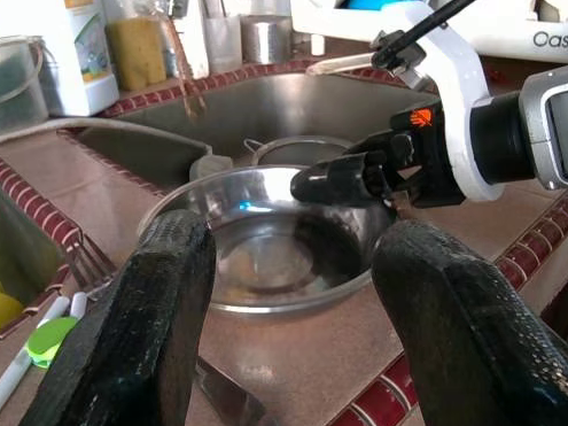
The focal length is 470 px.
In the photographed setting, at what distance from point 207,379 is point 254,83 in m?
0.58

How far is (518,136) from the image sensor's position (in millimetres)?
231

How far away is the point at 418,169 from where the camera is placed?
27.6 cm

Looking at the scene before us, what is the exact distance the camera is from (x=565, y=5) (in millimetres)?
498

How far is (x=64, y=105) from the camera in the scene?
0.53 metres

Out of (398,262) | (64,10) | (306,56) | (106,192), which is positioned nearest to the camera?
(398,262)

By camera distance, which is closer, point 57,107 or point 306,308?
point 306,308

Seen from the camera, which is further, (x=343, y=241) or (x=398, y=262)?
(x=343, y=241)

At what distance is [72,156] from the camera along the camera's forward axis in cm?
43.5

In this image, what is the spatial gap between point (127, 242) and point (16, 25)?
408mm

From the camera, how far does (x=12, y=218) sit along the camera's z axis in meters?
0.41

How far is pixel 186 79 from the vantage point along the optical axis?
0.65 meters

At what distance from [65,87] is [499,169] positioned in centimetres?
47.0

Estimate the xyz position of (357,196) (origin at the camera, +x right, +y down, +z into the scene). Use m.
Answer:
(0.042, -0.009, 0.268)

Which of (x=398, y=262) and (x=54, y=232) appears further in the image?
(x=54, y=232)

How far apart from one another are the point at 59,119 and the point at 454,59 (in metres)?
0.43

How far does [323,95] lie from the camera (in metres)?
0.73

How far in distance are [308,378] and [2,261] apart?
0.42 m

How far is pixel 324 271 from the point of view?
0.28 metres

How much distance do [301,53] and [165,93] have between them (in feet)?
0.89

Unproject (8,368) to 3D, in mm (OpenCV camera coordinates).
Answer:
(-124, 70, 204)

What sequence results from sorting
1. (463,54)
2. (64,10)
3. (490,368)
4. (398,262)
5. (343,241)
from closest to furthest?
(490,368) → (398,262) → (463,54) → (343,241) → (64,10)

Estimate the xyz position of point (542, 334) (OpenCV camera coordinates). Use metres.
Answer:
(0.035, 0.017, 0.065)
